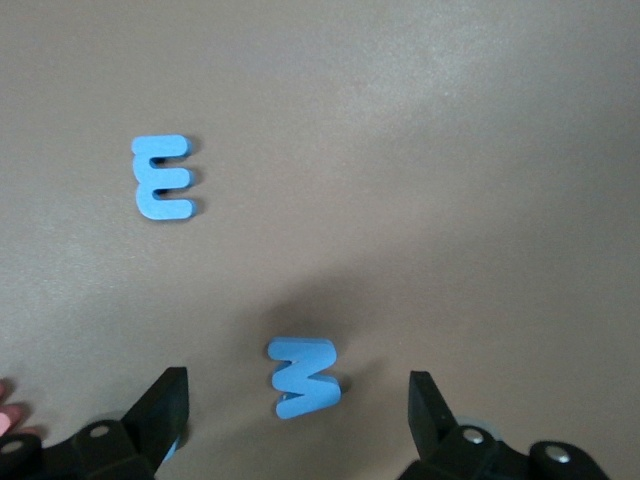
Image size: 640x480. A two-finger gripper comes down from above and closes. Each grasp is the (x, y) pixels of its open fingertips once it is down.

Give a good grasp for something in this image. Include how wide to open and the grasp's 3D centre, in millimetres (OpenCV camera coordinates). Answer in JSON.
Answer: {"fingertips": [[249, 377], [358, 369]], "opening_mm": 53, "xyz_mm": [-9, 62, 186]}

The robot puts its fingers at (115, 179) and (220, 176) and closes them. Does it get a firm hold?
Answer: Yes

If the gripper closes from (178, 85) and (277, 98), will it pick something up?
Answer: No

